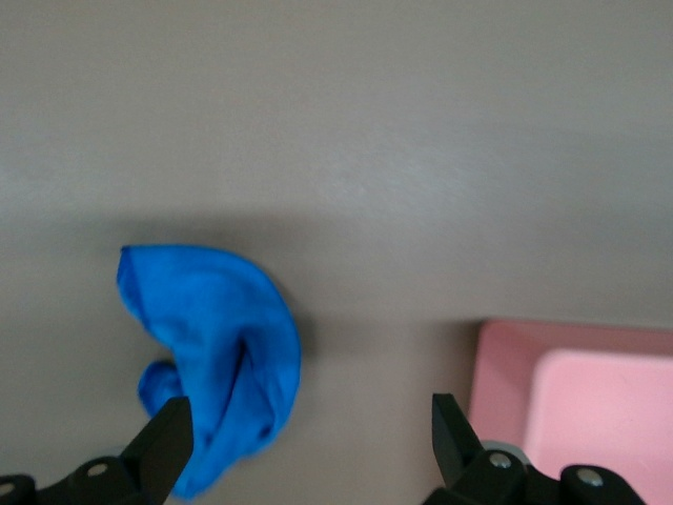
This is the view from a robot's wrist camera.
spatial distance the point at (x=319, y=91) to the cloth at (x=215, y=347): 0.197 m.
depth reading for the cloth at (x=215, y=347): 0.283 m.
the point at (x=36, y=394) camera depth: 0.312 m.
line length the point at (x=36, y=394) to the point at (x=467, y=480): 0.345 m.
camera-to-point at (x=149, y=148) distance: 0.293 m.
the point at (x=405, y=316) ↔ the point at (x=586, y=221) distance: 0.159 m.
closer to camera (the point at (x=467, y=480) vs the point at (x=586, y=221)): The point at (x=467, y=480).
